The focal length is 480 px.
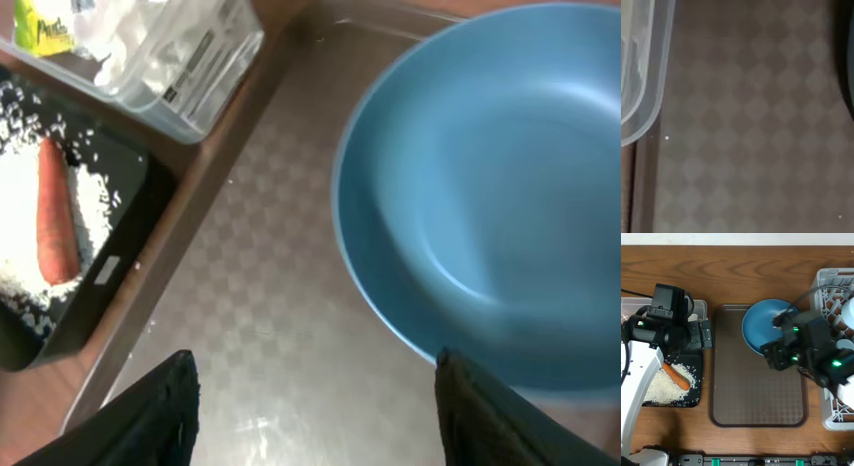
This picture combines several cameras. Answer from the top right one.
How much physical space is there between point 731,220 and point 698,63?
0.298 feet

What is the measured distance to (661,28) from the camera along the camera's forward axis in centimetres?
15.6

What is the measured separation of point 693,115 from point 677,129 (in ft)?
0.04

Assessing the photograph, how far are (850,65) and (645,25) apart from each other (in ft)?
0.53

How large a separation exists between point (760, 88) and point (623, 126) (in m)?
0.14

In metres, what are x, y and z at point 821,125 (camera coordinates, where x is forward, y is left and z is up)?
(0.295, -0.047, -0.006)

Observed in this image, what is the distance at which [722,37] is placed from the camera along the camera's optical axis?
269 millimetres

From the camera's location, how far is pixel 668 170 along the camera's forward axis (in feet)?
0.85

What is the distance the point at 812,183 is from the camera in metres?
0.29

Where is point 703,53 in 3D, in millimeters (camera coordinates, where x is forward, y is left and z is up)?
(265, 19, 34)

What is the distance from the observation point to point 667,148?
0.847ft

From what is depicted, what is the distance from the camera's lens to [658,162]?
25.6 centimetres

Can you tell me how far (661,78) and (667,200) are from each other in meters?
0.12

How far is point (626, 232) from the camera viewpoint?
250 millimetres

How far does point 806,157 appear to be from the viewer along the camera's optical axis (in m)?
0.29

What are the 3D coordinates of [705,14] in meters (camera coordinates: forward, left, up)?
(0.264, 0.019, 0.055)

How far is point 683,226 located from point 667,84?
0.261 feet

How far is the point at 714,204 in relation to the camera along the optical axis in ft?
0.89
